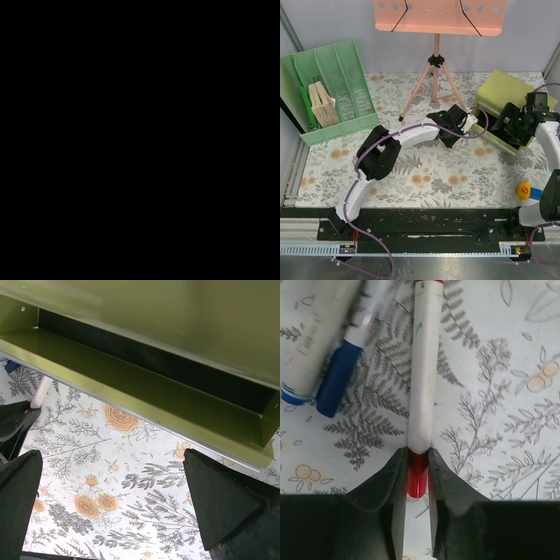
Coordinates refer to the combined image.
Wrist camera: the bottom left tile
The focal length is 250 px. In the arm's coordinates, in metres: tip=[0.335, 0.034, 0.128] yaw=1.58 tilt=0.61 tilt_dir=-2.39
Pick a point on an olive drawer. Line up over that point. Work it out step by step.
Olive drawer: pixel (126, 378)
Where the gripper would land: (141, 421)
Gap right in the image ≈ -0.023 m
Gap up in the image ≈ 0.024 m
Image right, in the arm's axes = (cos(yaw), sin(yaw)) = (cos(1.58), sin(1.58)) = (-0.009, 1.000)
Image up, in the arm's axes = (-sin(yaw), cos(yaw)) = (-1.000, -0.009)
Move = gap right · image right + gap up · image up = -0.023 · (-0.009, 1.000) + 0.024 · (-1.000, -0.009) = (-0.024, -0.023) m
Target = tip + move = (0.335, 0.034) + (-0.024, -0.023) = (0.311, 0.011) m
Distance to move = √((-0.024)² + (-0.023)²) = 0.033 m
Lined up to begin with (within 0.02 m)? 0.033 ≥ 0.02, so no
